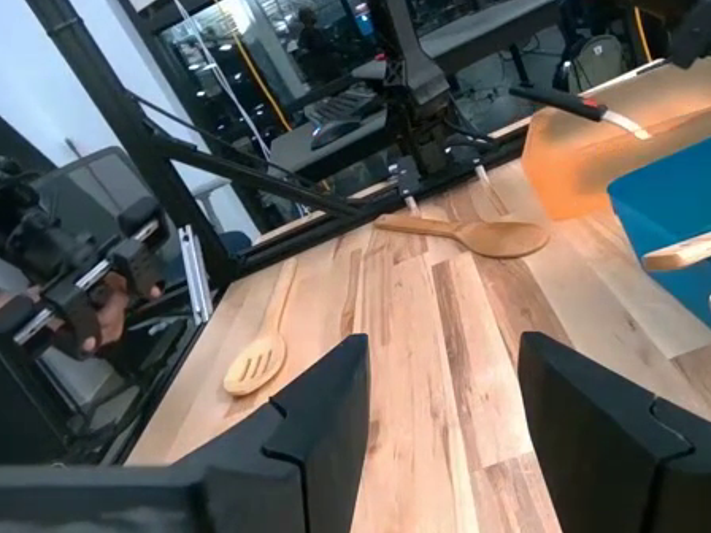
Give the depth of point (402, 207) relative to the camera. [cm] 76.3 centimetres.
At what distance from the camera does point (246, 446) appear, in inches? 2.5 inches.
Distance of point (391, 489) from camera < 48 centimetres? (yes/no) Yes.
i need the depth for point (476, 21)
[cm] 127.1 centimetres.
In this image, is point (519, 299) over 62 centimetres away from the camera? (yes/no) No.
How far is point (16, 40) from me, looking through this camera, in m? 3.350 metres.
